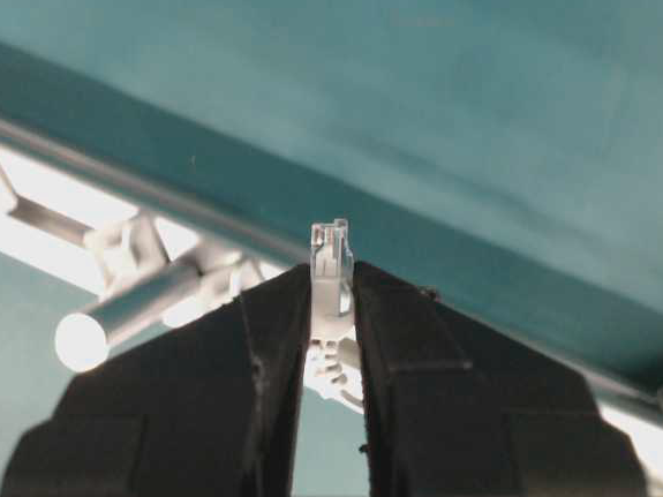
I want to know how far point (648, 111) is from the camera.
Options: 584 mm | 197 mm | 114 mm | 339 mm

197 mm

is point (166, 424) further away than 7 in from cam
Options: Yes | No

No

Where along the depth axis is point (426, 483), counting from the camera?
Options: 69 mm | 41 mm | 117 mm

69 mm

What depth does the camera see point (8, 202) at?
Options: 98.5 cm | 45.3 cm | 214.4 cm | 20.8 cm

20.8 cm

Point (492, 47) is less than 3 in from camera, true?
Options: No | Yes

No

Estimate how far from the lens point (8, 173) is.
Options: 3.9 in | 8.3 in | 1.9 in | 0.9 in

8.3 in

